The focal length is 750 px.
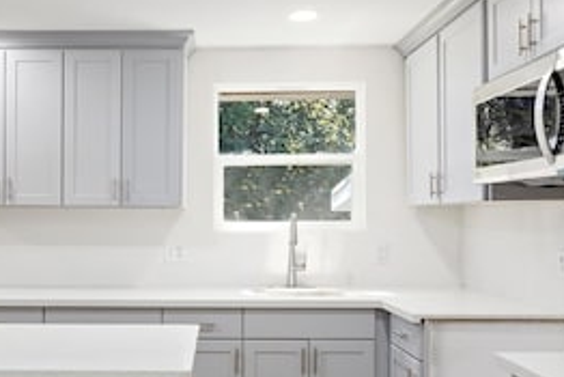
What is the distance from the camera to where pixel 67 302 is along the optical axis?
135 inches

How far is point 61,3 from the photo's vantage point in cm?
335

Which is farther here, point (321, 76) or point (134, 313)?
point (321, 76)

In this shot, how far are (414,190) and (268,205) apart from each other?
2.68 ft

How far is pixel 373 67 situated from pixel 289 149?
65 centimetres

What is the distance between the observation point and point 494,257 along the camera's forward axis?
3.87 m

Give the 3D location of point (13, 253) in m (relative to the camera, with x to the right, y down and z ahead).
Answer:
(-1.53, 0.37, 4.10)

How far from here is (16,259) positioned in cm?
410

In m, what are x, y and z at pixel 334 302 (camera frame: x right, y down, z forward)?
(0.24, 0.54, 3.57)

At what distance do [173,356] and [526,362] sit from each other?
970mm

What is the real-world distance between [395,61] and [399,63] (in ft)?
0.09

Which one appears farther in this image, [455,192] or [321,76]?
[321,76]

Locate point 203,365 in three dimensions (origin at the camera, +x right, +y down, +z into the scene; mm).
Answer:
(-381, 846, 3517)

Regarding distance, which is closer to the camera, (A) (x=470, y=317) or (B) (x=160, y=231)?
(A) (x=470, y=317)

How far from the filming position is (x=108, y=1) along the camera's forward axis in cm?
334

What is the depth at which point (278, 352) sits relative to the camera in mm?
3550

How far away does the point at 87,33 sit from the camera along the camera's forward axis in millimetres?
3828

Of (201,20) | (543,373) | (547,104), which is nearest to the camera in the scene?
(543,373)

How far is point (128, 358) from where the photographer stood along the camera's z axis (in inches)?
65.4

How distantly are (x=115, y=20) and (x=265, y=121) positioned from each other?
1090mm

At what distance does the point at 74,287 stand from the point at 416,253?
6.33 ft

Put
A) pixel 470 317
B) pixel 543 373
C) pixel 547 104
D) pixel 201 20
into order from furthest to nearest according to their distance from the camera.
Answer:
pixel 201 20 → pixel 470 317 → pixel 547 104 → pixel 543 373

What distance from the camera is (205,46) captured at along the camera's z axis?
13.7 feet
